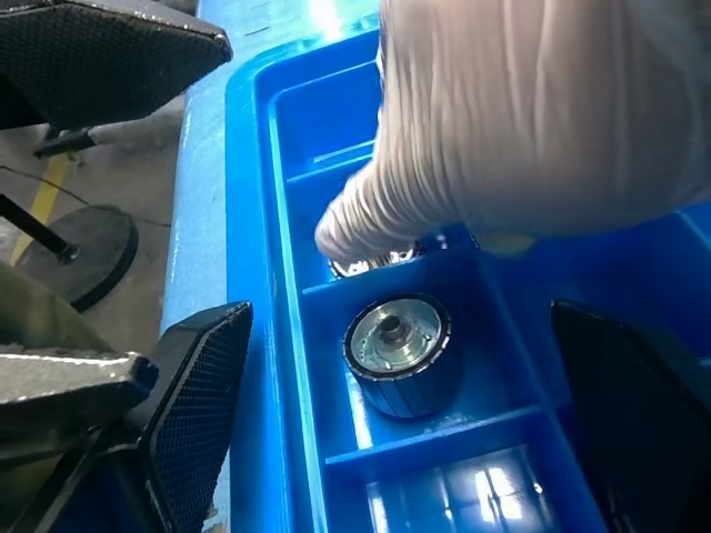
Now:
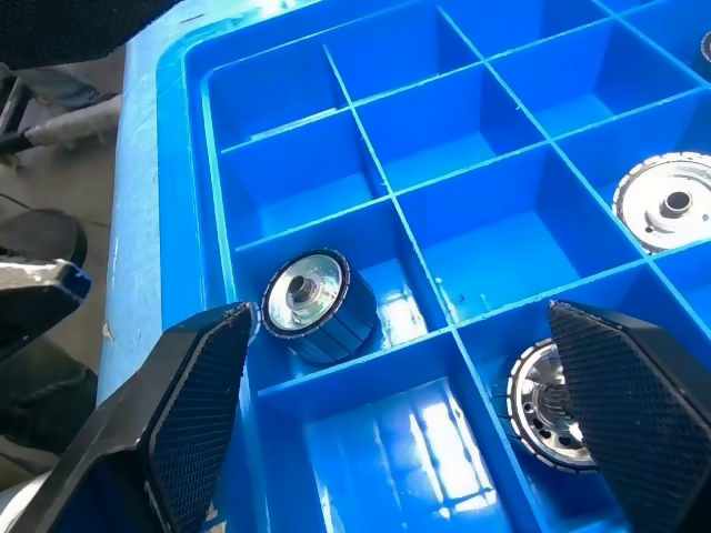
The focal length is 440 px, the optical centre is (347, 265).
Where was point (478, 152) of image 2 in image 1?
hidden
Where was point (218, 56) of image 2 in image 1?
[287, 77]
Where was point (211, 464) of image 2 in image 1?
on the gripper
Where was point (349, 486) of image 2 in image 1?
out of view
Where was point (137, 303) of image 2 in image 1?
hidden
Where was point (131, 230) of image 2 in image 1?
[189, 250]
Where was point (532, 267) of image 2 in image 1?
hidden
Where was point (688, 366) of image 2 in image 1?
on the gripper
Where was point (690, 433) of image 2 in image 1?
on the gripper
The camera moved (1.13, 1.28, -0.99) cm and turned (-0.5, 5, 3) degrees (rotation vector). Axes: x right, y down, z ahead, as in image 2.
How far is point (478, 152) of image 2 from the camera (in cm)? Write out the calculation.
In image 1: hidden, so can't triangulate
Depth by eye ≈ 19.2 cm
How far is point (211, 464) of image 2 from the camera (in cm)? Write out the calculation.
In image 1: it moves with the camera, so can't triangulate
Depth by eye ≈ 7.6 cm
